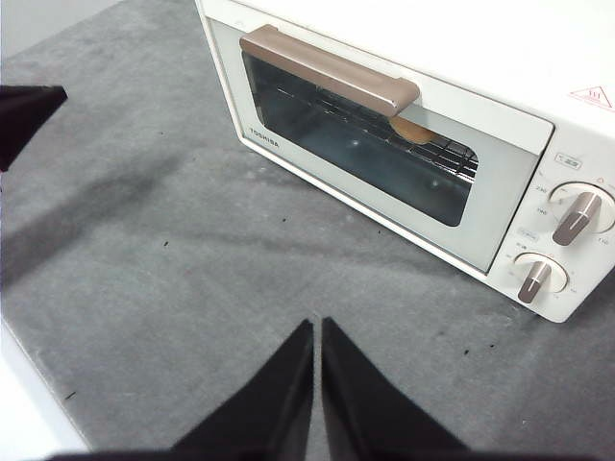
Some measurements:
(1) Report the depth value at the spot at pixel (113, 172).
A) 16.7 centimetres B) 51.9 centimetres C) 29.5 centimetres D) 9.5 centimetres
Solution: B
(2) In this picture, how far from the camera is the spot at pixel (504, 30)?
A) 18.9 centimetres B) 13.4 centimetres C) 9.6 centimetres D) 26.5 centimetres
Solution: D
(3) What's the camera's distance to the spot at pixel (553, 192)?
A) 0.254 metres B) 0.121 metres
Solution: A
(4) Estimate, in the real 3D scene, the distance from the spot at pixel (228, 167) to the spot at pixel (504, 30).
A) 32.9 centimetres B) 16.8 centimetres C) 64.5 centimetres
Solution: A
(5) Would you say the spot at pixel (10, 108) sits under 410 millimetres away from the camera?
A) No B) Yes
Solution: B
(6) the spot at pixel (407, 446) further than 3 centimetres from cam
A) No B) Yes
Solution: B
